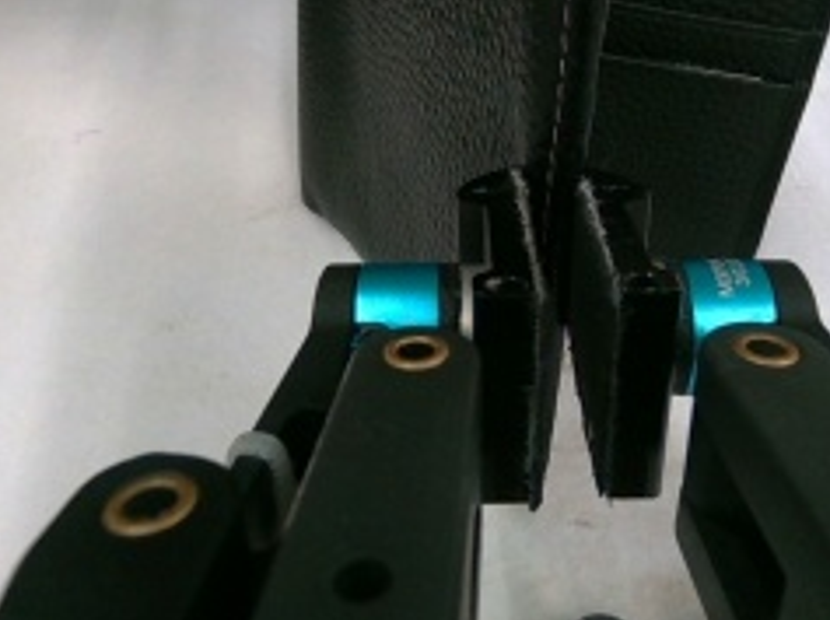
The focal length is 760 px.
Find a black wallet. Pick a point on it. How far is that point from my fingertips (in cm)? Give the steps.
Where the fingertips would meet: at (545, 337), depth ≈ 11.2 cm
Black wallet: at (565, 15), depth ≈ 10.4 cm
Forward = object depth − fingertip depth = 10.4 − 11.2 = -0.8 cm
Right of the fingertips ≈ 0.2 cm
Down from the fingertips ≈ -4.5 cm
Total distance = √(forward² + right² + down²) = √((-0.8)² + 0.2² + (-4.5)²) = 4.6 cm
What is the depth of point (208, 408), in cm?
16.7
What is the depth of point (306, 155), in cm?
20.0
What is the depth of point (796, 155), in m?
0.23
